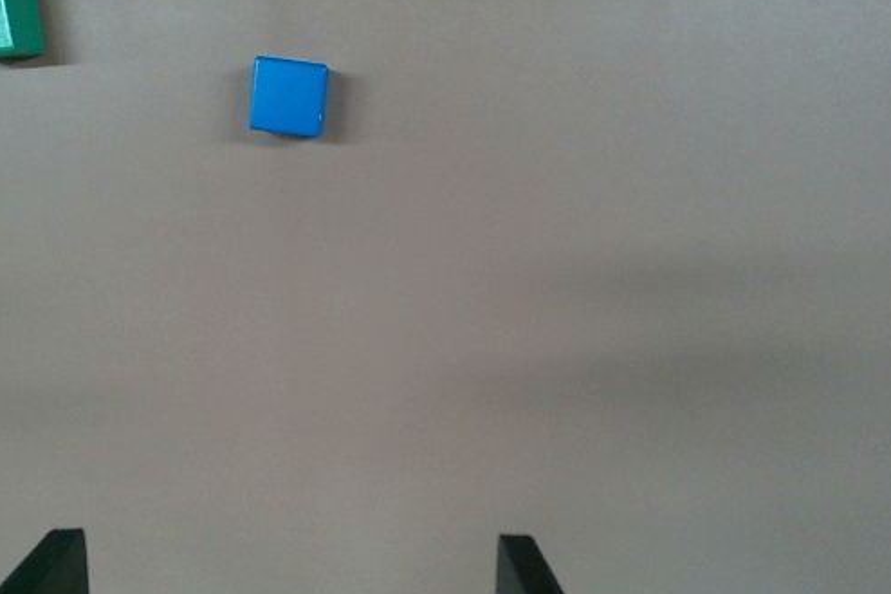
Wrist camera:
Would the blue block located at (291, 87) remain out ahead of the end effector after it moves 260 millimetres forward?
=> yes
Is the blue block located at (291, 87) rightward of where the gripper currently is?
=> no
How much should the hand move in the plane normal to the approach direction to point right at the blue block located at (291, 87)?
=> 23 millimetres left / 166 millimetres up
